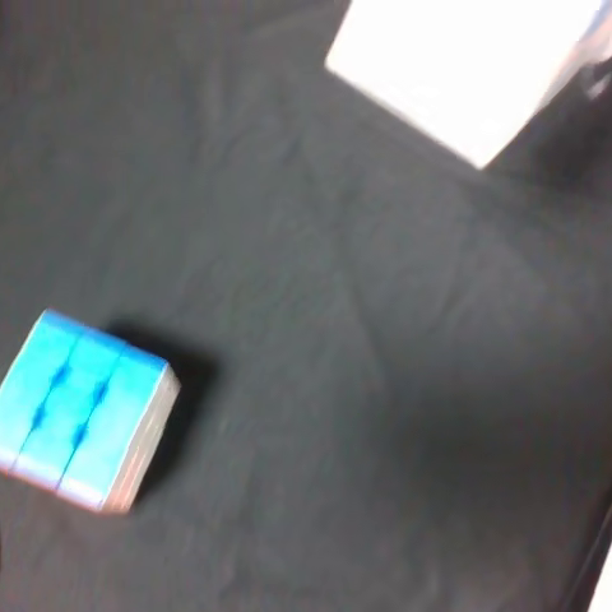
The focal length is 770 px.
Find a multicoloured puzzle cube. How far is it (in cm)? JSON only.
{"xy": [73, 426], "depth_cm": 30.6}
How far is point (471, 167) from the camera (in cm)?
40.1
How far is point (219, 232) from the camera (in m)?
0.390
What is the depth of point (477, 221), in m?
0.391
